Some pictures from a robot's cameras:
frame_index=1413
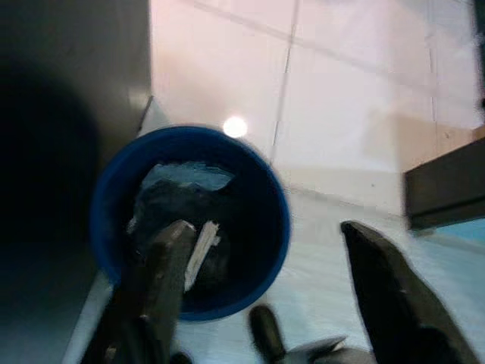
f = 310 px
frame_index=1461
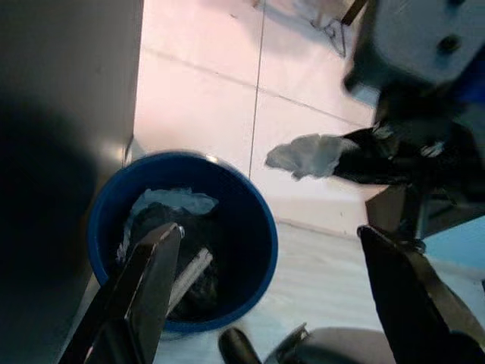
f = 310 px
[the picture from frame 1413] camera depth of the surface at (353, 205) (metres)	0.874
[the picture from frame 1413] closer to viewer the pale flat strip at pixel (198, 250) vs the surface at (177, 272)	surface at (177, 272)
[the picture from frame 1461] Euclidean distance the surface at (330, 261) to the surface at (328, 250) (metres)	0.031
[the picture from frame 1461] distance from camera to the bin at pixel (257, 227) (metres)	0.568
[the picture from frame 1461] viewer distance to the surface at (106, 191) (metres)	0.457
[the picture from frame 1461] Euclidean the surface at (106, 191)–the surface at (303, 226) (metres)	0.563
